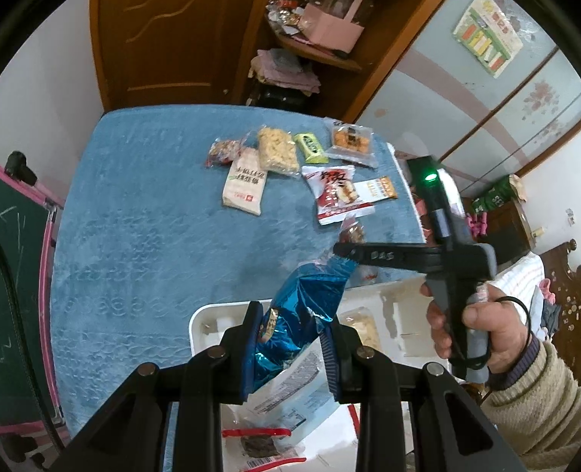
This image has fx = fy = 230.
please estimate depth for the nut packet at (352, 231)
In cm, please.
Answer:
That's 28.1 cm.
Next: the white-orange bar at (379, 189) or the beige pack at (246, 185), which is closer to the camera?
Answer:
Closer: the beige pack
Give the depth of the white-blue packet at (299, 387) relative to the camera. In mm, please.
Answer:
Depth: 225 mm.
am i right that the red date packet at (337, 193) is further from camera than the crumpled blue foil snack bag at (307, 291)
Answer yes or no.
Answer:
yes
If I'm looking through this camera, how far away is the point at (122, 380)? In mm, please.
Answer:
About 192 mm.
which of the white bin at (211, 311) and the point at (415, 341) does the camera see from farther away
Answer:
The more distant is the point at (415, 341).
